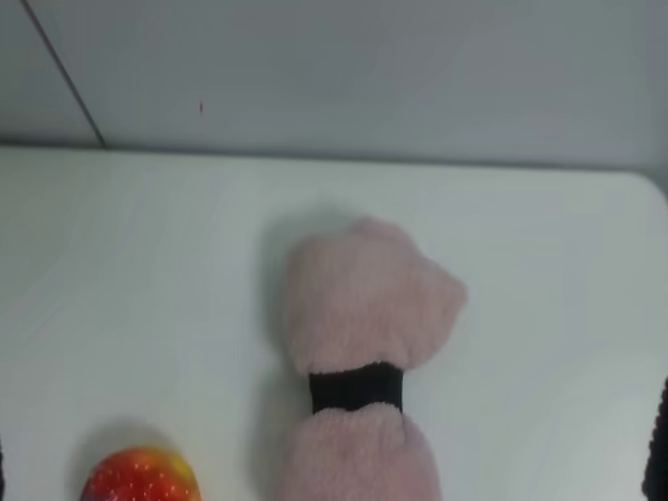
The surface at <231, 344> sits 49 cm from the camera.
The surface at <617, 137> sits 49 cm from the camera.
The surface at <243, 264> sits 50 cm from the camera.
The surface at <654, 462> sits 12 cm from the camera.
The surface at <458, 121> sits 47 cm from the camera.
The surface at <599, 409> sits 50 cm from the camera.
